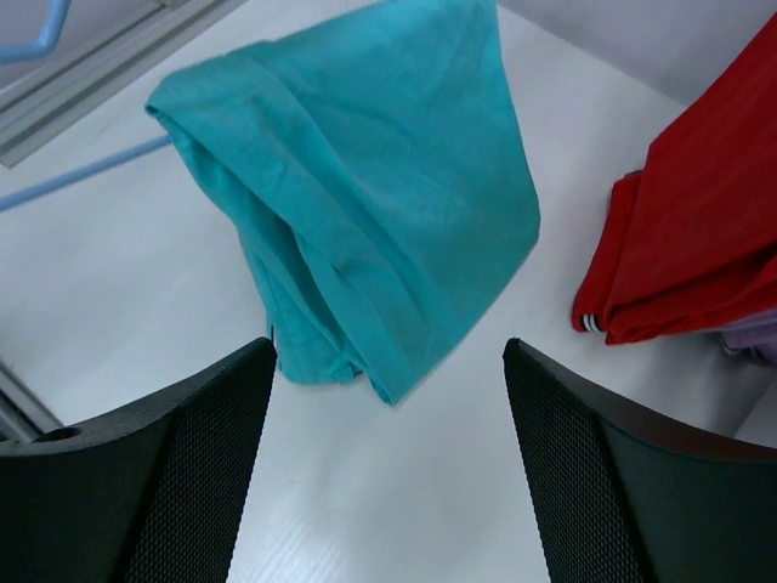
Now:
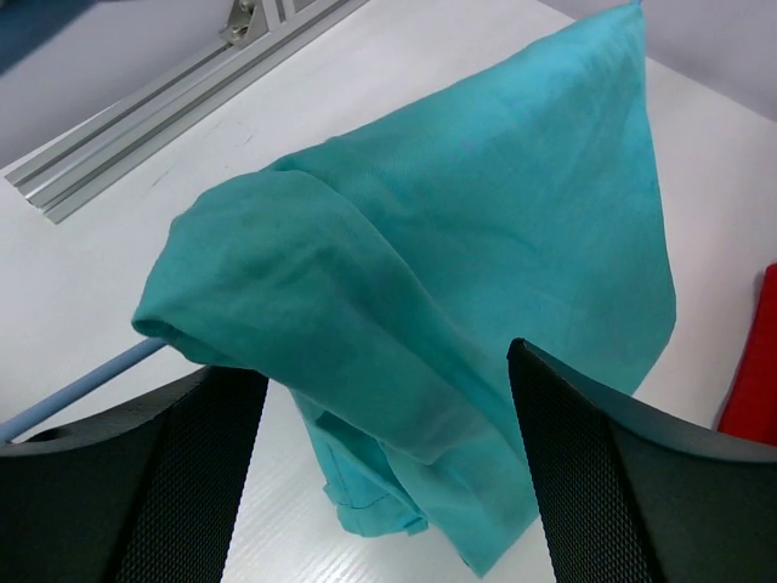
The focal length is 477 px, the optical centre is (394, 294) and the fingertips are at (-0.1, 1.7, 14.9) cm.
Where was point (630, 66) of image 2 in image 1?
[480, 10]
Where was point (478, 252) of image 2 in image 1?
[368, 130]
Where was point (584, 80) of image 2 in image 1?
[442, 15]
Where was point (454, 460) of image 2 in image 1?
[360, 280]
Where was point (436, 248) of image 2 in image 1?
[336, 122]
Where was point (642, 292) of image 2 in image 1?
[508, 191]
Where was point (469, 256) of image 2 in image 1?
[360, 131]
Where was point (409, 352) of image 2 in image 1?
[320, 182]
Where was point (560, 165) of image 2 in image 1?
[428, 78]
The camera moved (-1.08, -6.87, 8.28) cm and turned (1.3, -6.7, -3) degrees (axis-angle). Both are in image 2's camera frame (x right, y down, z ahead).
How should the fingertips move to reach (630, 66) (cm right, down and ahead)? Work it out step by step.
Same point in image 1: (480, 10)
Lens distortion: small
Without the rotation = (480, 10) rotated by (-1.3, 6.7, 3) degrees = (552, 23)
Parallax in x = 552 - 630 = -78 px
Pixels from centre = 552 - 394 = 158 px
Depth = (focal length · move right - pixels from centre · move ahead) / parallax = (477 · (-1.08) - 158 · 8.28) / (-78) = (-515.16 - 1308.24) / (-78) = -1823.4 / (-78) = 23.4 cm
Right of the camera ≈ 11.8 cm
Down from the camera ≈ -11.3 cm
From the fingertips = (right, down, depth) - fingertips = (11.8, -11.3, 23.4) - (-0.1, 1.7, 14.9) = (11.9, -13.0, 8.5) cm
Between the fingers? no
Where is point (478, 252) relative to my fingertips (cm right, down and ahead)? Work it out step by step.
Same point in image 1: (368, 130)
Lens distortion: small
Without the rotation = (368, 130) rotated by (-1.3, 6.7, 3) degrees = (432, 142)
Parallax in y = 142 - 252 = -110 px
Pixels from centre = 142 - 294 = -152 px
Depth = (focal length · move down - pixels from centre · move ahead) / parallax = (477 · (-6.87) - (-152) · 8.28) / (-110) = (-3276.99 - (-1258.56)) / (-110) = -2018.43 / (-110) = 18.3 cm
Right of the camera = (x - centre x) · depth / focal length = (478 - 394) · 18.3 / 477 = 3.2 cm
Down from the camera = (y - centre y) · depth / focal length = (252 - 294) · 18.3 / 477 = -1.6 cm
From the fingertips = (right, down, depth) - fingertips = (3.2, -1.6, 18.3) - (-0.1, 1.7, 14.9) = (3.3, -3.3, 3.4) cm
Between the fingers? no
